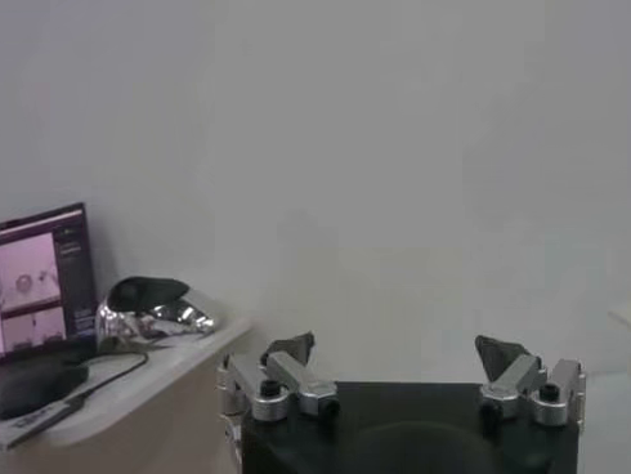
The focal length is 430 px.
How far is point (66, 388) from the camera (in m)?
0.50
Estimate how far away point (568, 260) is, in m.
0.67
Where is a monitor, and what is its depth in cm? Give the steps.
Pixel: (32, 291)
Edge pixels: (17, 219), (35, 351)
Span in the image = √((35 − 17)² + (351 − 219)²) = 133 px
Physical span ≈ 25.6 cm
Distance from the camera = focal length × physical span / span in the image = 430 × 25.6 / 133 = 82.8 cm
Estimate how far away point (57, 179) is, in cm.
81.6
